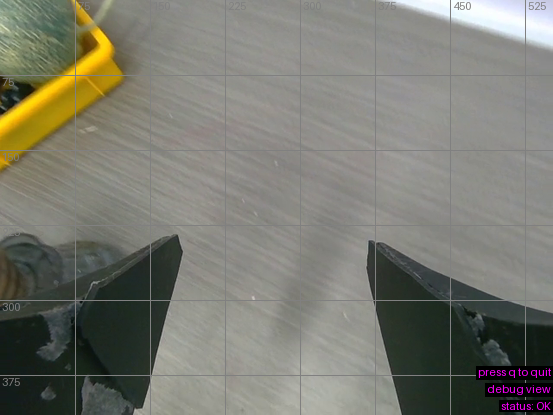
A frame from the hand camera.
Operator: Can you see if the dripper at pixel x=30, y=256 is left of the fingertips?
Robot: yep
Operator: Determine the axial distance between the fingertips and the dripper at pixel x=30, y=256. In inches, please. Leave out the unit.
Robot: 2.5
